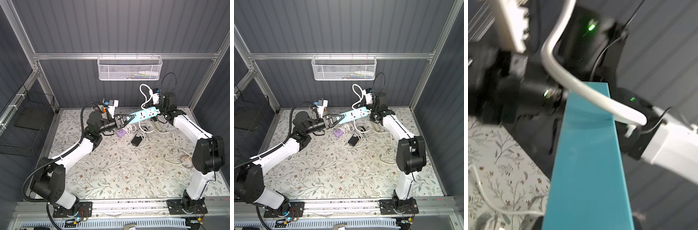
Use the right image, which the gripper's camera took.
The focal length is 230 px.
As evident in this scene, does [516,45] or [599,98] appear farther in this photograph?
[516,45]

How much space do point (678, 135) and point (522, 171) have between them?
18.83 inches

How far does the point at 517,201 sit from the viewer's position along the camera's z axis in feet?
1.866

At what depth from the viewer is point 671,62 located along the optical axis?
624 mm

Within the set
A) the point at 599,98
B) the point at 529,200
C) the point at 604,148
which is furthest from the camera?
the point at 529,200

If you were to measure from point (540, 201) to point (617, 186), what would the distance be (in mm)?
583

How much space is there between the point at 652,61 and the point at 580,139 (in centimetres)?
56.9

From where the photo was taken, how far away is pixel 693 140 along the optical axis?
28.6 centimetres

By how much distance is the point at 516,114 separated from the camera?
21.4cm

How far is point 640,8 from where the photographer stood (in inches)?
23.98

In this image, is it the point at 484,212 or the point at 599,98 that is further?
the point at 484,212

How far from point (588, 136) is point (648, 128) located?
16.4 centimetres

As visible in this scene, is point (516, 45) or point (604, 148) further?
point (516, 45)

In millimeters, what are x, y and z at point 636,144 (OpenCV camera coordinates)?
(62, 31, 269)

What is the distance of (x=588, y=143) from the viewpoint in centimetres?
11.5

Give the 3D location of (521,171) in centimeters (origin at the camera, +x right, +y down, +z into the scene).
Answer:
(-16.6, 14.2, 64.5)

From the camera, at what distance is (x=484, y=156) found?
577 millimetres

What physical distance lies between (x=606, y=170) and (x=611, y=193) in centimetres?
1.2

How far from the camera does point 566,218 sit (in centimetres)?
7.8

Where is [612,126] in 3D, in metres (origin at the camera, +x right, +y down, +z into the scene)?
(0.016, 0.005, 0.127)

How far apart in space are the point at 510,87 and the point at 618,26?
0.127m

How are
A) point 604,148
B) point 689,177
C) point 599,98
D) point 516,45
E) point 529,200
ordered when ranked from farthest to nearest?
point 529,200 → point 689,177 → point 516,45 → point 599,98 → point 604,148

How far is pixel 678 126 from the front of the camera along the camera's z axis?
0.943 ft
